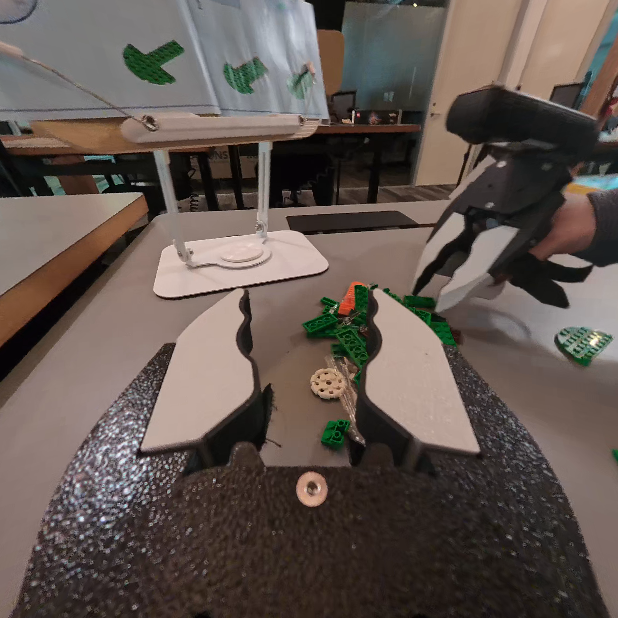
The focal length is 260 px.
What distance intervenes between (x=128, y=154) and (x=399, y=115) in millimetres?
1681

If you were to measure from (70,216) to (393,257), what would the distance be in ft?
1.621

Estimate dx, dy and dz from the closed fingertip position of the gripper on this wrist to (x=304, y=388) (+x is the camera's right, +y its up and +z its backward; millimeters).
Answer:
(-3, -72, -59)

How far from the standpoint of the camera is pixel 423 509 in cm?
4.7

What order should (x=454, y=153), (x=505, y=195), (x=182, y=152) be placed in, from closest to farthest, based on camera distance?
(x=505, y=195), (x=182, y=152), (x=454, y=153)

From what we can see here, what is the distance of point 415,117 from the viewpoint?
350.3 cm

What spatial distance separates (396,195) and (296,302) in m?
3.829

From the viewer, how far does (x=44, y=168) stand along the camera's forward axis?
1.332 meters

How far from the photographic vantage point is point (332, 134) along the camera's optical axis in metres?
1.513

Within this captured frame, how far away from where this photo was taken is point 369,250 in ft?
1.351

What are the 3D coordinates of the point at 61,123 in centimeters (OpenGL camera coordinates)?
(-17.9, 13.5, -18.8)

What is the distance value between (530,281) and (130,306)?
0.403 m

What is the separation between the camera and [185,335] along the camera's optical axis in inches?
3.65

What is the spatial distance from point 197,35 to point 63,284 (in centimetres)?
28.3

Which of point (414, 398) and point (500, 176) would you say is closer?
point (414, 398)

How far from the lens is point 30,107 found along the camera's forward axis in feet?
0.575

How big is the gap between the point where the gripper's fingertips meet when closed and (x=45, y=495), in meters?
0.185

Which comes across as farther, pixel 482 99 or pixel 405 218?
pixel 405 218

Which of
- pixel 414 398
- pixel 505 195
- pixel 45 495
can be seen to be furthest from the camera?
pixel 505 195

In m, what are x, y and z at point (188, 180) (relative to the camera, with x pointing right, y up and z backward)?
(-0.923, 0.979, -1.980)

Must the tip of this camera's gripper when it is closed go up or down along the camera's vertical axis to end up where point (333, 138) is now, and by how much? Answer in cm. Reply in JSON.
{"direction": "up", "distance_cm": 99.7}

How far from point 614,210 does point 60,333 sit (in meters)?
0.508

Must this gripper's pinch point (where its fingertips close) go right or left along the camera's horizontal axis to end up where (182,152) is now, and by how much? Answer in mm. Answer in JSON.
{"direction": "left", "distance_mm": 690}

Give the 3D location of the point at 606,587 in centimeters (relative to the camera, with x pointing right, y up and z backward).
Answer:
(13.5, -12.6, -11.8)

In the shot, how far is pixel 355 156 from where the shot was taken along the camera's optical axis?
356.4 centimetres

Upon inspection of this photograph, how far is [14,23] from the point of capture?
0.166 metres

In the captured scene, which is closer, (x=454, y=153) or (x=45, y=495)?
(x=45, y=495)
